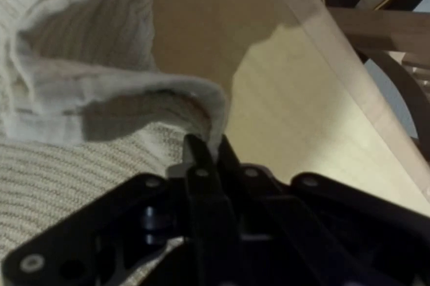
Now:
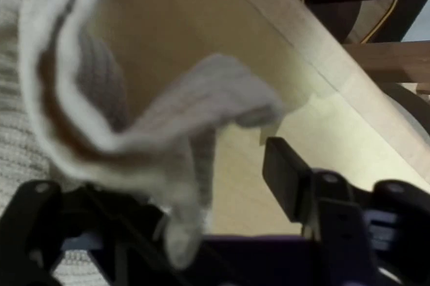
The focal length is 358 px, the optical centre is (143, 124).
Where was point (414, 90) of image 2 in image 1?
[400, 60]
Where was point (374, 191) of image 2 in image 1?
on the gripper
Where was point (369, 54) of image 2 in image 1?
[362, 20]
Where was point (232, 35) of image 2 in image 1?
out of view
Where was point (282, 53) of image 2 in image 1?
out of view
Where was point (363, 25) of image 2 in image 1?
out of view
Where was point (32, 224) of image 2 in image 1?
on the gripper
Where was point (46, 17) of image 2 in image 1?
out of view
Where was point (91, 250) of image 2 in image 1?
on the gripper
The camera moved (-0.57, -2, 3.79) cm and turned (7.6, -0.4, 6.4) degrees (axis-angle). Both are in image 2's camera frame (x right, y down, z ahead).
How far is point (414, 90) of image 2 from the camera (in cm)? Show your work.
Match in image 1: (400, 60)
Lens distortion: small
Corrected for the turn = (400, 60) rotated by (-7.6, 0.4, -6.4) degrees = (393, 80)
Parallax in x = 393 - 414 = -21 px
Pixels from centre = 393 - 143 = 250 px
Depth = (focal length × move right - pixels from centre × move ahead) / parallax = (358 × (-0.57) - 250 × 3.79) / (-21) = (-204.06 - 947.5) / (-21) = -1151.56 / (-21) = 54.8 cm
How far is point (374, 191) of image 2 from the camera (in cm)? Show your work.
Match in image 1: it moves with the camera, so can't triangulate
Depth by eye ≈ 11.7 cm
